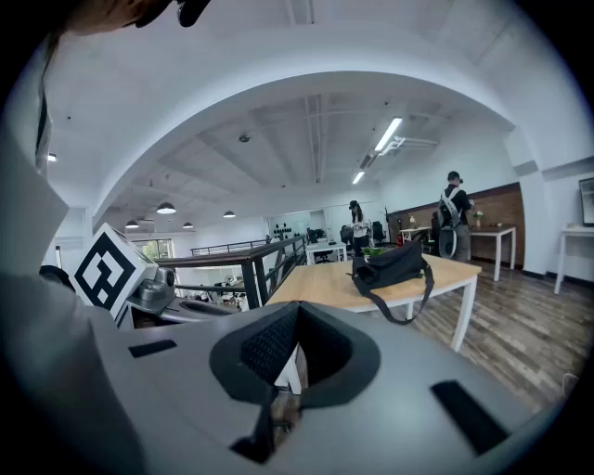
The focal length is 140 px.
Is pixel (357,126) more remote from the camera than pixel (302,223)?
No.
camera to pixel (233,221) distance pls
The depth of pixel (233,221) is 5.83 m.
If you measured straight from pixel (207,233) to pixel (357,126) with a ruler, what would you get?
Pixel (207,233) and pixel (357,126) are 6.82 m apart.
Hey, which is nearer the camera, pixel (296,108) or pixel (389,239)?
Comparing pixel (296,108) and pixel (389,239), the smaller distance from the camera belongs to pixel (296,108).
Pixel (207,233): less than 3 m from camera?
No.
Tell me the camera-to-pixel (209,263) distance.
The range from the camera to pixel (209,263) is 0.82 m.
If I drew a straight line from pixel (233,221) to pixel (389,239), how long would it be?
Pixel (233,221) and pixel (389,239) are 6.70 m apart.
